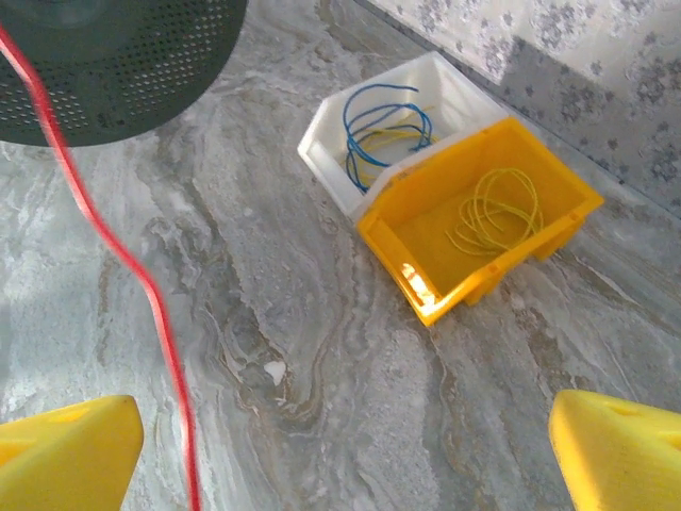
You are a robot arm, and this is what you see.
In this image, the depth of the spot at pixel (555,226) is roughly 34.4 cm.
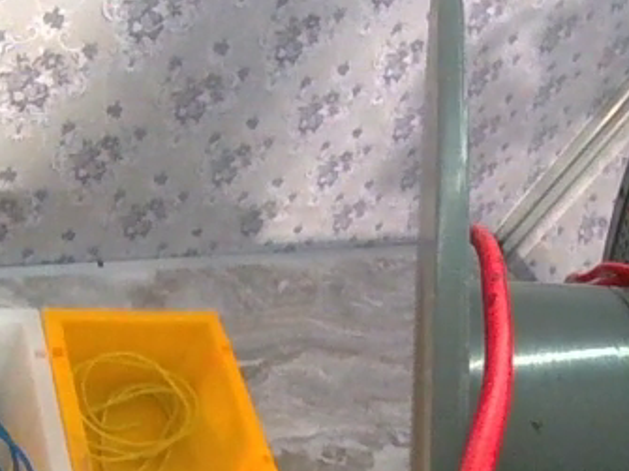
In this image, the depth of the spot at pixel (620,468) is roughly 11.4 cm.
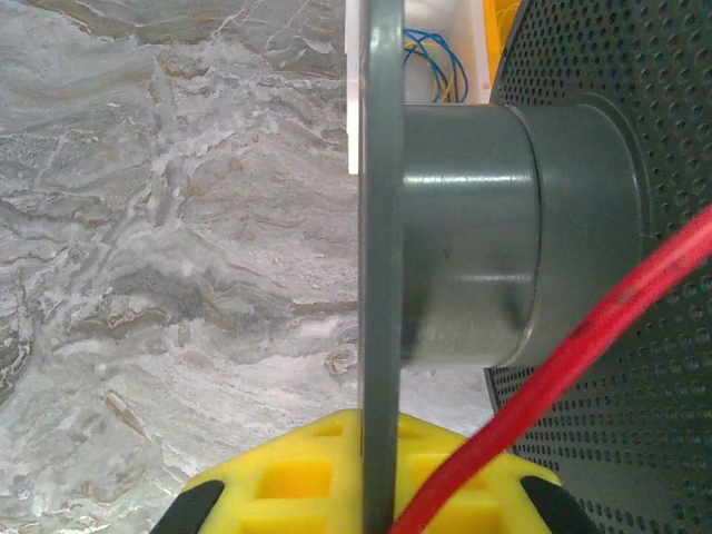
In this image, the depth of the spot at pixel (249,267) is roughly 41.2 cm.
